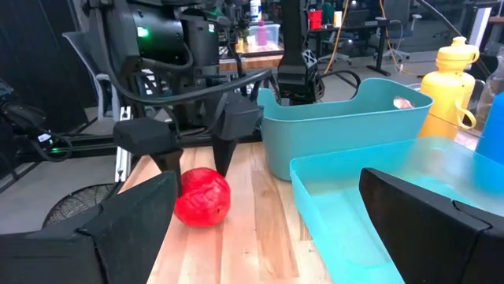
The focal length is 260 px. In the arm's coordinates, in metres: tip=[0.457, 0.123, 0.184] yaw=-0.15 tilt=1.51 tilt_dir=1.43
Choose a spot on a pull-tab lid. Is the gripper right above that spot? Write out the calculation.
Pull-tab lid: pixel (461, 51)
Going straight down, the gripper lands: below the picture
Offset right in the picture: about 0.311 m
Offset up in the picture: about 0.314 m
Picture right, in the arm's axes = (cos(yaw), sin(yaw)) = (cos(-0.15), sin(-0.15)) = (0.989, -0.149)
Picture up, in the arm's axes = (-sin(yaw), cos(yaw)) = (0.149, 0.989)
Move = offset right * picture right + offset up * picture up = 0.311 * (0.989, -0.149) + 0.314 * (0.149, 0.989) = (0.354, 0.264) m
New position = tip + move = (0.457, 0.123) + (0.354, 0.264) = (0.811, 0.387) m
Distance to move = sqrt(0.354^2 + 0.264^2) = 0.442 m
Lined up (within 0.02 m)? 0.442 >= 0.02, so no
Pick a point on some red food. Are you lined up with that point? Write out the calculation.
Red food: pixel (203, 202)
Going straight down, the gripper lands: below the picture
Offset right in the picture: about -0.086 m
Offset up in the picture: about 0.170 m
Picture right, in the arm's axes = (cos(yaw), sin(yaw)) = (cos(-0.15), sin(-0.15)) = (0.989, -0.149)
Picture up, in the arm's axes = (-sin(yaw), cos(yaw)) = (0.149, 0.989)
Move = offset right * picture right + offset up * picture up = -0.086 * (0.989, -0.149) + 0.170 * (0.149, 0.989) = (-0.060, 0.181) m
New position = tip + move = (0.457, 0.123) + (-0.060, 0.181) = (0.397, 0.304) m
Distance to move = sqrt((-0.060)^2 + 0.181^2) = 0.191 m
Lined up (within 0.02 m)? 0.191 >= 0.02, so no
